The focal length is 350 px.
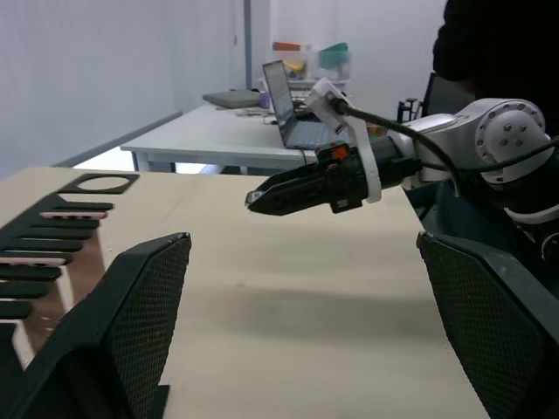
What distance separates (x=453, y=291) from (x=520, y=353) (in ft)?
0.076

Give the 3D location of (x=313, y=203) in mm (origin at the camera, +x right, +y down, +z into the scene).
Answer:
(29, -5, 303)

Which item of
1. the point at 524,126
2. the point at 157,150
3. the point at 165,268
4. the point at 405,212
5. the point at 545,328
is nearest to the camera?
the point at 545,328

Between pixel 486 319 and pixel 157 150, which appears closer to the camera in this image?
pixel 486 319

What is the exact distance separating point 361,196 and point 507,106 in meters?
0.134

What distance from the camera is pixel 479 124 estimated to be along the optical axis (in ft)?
0.896

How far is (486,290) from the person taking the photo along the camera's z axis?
0.231 ft

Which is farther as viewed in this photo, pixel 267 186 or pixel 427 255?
pixel 267 186

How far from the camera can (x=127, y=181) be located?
671 millimetres

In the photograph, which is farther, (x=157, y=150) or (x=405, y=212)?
(x=157, y=150)

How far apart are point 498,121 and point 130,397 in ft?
1.004

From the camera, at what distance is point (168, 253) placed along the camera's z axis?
0.085 meters

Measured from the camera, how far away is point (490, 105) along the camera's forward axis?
0.275 m

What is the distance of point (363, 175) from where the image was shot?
29.0 centimetres

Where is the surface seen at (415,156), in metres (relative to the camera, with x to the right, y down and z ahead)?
(0.119, -0.047, 0.300)

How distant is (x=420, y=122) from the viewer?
30.2 centimetres

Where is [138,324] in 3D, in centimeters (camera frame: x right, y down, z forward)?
(-2.7, 2.2, 6.6)

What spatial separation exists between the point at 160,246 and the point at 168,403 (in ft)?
0.763

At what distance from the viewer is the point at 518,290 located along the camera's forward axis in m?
0.064

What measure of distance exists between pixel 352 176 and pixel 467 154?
0.319 feet

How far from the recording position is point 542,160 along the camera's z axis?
27.6cm

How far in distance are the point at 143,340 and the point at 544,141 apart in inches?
12.68

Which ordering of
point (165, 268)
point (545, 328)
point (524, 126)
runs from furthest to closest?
point (524, 126) → point (165, 268) → point (545, 328)
